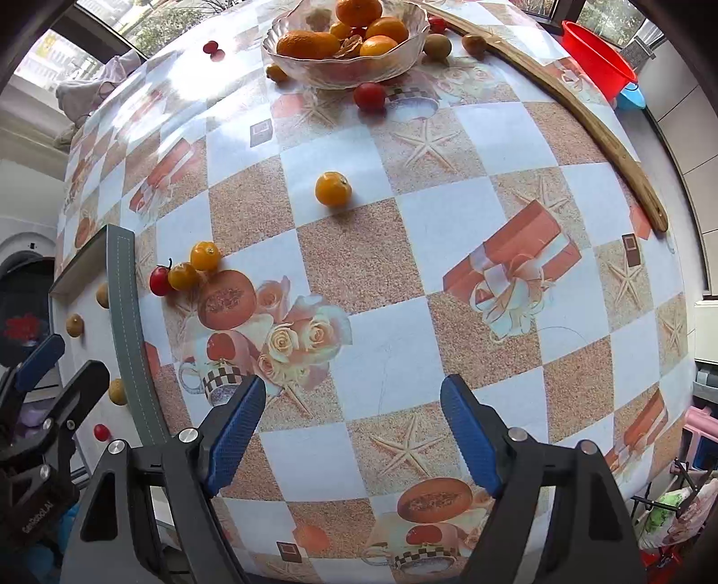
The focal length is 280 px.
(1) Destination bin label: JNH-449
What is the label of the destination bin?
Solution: JNH-449
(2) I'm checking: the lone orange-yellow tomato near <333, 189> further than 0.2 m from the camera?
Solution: Nope
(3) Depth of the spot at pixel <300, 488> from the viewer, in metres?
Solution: 0.17 m
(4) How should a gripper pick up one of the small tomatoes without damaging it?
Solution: Close on it slowly and gently so the soft skin doesn't split.
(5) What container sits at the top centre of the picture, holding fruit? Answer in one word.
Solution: Bowl
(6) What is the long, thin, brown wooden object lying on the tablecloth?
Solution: It is a wooden stick.
